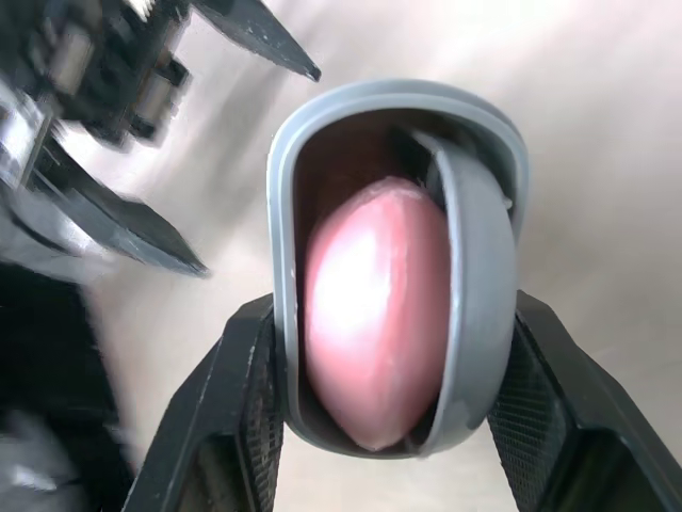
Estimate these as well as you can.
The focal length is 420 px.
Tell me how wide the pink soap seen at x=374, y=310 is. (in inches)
0.8 inches
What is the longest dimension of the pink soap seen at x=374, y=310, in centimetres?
4.0 centimetres
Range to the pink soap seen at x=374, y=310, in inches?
2.2 inches
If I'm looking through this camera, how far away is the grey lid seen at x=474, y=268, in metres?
0.055 metres
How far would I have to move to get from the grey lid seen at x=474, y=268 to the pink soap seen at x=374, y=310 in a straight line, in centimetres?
1.4 centimetres
